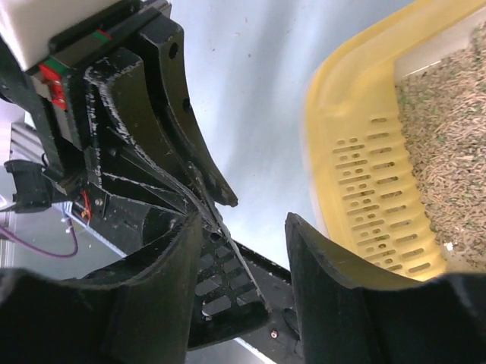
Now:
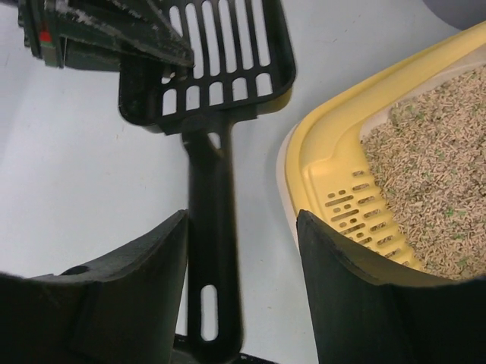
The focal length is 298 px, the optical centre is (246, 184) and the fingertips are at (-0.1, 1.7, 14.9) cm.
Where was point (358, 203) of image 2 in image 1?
[369, 153]
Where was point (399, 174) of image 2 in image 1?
[456, 120]
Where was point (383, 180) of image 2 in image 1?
[435, 124]
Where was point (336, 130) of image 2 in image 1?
[356, 71]
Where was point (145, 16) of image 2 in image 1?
out of view
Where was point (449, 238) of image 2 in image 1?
out of view
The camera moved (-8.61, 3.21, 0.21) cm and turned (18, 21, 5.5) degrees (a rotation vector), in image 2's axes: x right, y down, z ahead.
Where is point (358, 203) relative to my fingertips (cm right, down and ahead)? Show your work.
Match in image 1: (369, 153)
Lens distortion: small
Without the rotation = (369, 153) rotated by (-18, -21, -5.5) degrees = (255, 241)
Shift in x = 255 - 358 = -103 px
Pixels from centre = 255 - 246 = 9 px
Depth = (focal length * move right - pixels from centre * move ahead) / shift = (298 * (-8.61) - 9 * 0.21) / (-103) = (-2565.78 - 1.89) / (-103) = -2567.67 / (-103) = 24.9 cm
Right of the camera = (x - centre x) * depth / focal length = (358 - 246) * 24.9 / 298 = 9.4 cm
Down from the camera = (y - centre y) * depth / focal length = (203 - 184) * 24.9 / 298 = 1.6 cm
Offset = (right, down, depth) - fingertips = (9.4, 1.6, 24.9) - (-0.1, 1.7, 14.9) = (9.5, -0.1, 10.0) cm
Between the fingers? no
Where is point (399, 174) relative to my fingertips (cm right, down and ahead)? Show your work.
Match in image 1: (456, 120)
Lens distortion: small
Without the rotation = (456, 120) rotated by (-18, -21, -5.5) degrees = (317, 206)
Shift in x = 317 - 399 = -82 px
Pixels from centre = 317 - 246 = 71 px
Depth = (focal length * move right - pixels from centre * move ahead) / shift = (298 * (-8.61) - 71 * 0.21) / (-82) = (-2565.78 - 14.91) / (-82) = -2580.69 / (-82) = 31.5 cm
Right of the camera: about 16.4 cm
Down from the camera: about -1.0 cm
Offset = (right, down, depth) - fingertips = (16.4, -1.0, 31.5) - (-0.1, 1.7, 14.9) = (16.5, -2.7, 16.6) cm
Between the fingers? no
